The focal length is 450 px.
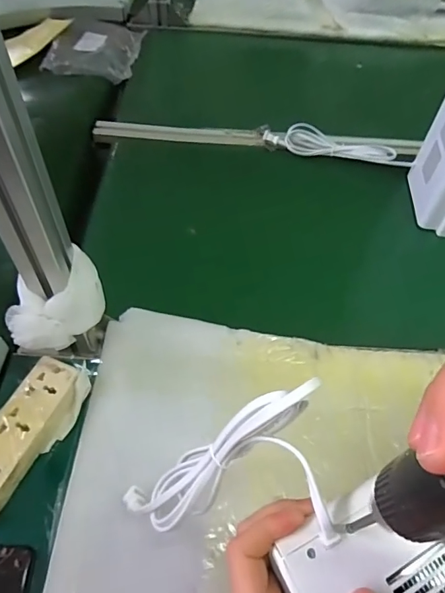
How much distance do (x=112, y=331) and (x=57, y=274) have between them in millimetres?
141

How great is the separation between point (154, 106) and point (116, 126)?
16.53 inches

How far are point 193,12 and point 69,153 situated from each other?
63.6cm

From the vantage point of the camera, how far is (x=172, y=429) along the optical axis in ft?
1.615

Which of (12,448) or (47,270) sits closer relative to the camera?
(47,270)

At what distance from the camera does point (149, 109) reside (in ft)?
3.879

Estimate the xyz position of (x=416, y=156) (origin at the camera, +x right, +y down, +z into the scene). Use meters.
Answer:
(0.323, -0.233, 0.740)

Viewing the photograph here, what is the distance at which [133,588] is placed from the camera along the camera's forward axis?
1.334ft

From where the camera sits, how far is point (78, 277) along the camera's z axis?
435 mm

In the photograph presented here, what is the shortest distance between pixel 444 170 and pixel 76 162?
58.9cm

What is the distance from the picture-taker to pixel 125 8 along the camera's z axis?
1.067m

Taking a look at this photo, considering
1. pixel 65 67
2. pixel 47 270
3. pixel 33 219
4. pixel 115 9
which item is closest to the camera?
pixel 33 219

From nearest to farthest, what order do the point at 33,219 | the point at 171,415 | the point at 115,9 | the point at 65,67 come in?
the point at 33,219 → the point at 171,415 → the point at 65,67 → the point at 115,9

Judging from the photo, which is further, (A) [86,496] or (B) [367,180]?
(B) [367,180]

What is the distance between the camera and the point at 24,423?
456 mm

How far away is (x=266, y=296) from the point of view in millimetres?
867

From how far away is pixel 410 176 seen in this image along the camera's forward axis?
0.760m

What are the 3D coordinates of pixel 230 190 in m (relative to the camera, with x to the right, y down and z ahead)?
(0.014, -0.200, 0.843)

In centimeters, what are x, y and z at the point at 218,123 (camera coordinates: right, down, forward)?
(-1.2, -48.3, 124.2)

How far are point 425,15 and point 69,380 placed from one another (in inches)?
47.74

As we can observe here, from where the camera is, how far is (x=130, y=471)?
0.460 m

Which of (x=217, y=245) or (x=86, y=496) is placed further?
(x=217, y=245)

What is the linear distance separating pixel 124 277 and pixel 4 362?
0.310 m
